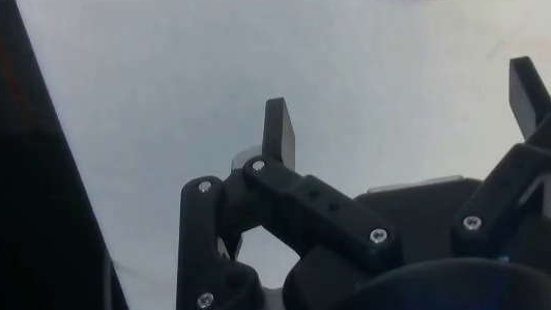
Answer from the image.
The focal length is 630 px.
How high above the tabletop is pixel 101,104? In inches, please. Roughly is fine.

0

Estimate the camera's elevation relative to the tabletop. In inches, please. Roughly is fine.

14

